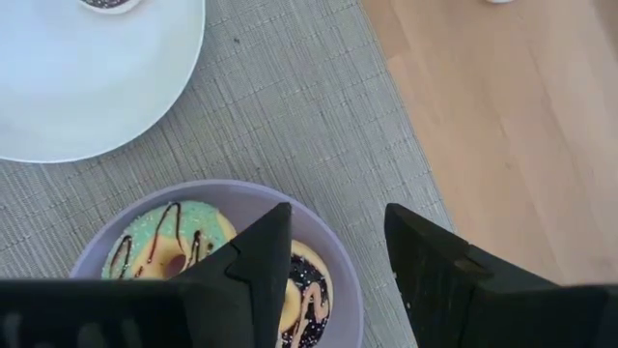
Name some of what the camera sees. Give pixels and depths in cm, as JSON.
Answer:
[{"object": "green donut", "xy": [170, 246], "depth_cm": 18.2}, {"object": "pink striped donut", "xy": [304, 289], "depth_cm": 20.0}]

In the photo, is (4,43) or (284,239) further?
(4,43)

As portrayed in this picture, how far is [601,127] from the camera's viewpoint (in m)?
0.259

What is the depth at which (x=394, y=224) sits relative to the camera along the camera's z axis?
0.322 ft

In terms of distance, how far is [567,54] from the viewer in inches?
10.02

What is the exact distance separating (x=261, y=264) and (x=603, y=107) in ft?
1.072

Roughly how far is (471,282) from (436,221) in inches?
7.76

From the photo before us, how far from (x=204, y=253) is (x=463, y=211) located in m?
0.195

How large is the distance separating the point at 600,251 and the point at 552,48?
0.175 metres

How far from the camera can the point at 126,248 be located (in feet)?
0.599

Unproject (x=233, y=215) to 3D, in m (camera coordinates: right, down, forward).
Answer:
(-0.054, 0.028, 0.216)

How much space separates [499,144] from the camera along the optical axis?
0.819 ft

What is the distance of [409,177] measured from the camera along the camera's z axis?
0.241 meters

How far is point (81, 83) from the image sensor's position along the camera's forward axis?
0.209m

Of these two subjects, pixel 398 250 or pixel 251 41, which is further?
pixel 251 41

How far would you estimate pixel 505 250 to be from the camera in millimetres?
252

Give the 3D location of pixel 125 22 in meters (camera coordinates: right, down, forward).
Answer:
(-0.127, -0.104, 0.211)

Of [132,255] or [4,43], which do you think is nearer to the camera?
[132,255]
